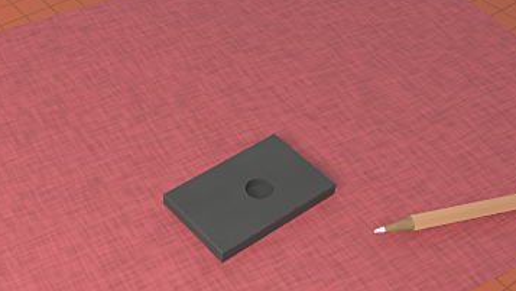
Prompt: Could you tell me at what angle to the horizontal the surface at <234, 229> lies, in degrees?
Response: around 0 deg

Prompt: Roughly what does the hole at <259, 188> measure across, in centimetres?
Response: around 1.6 cm

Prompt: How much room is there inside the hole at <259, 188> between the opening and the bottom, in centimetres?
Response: around 0.6 cm

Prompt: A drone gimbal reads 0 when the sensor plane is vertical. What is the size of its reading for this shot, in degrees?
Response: around 43 deg

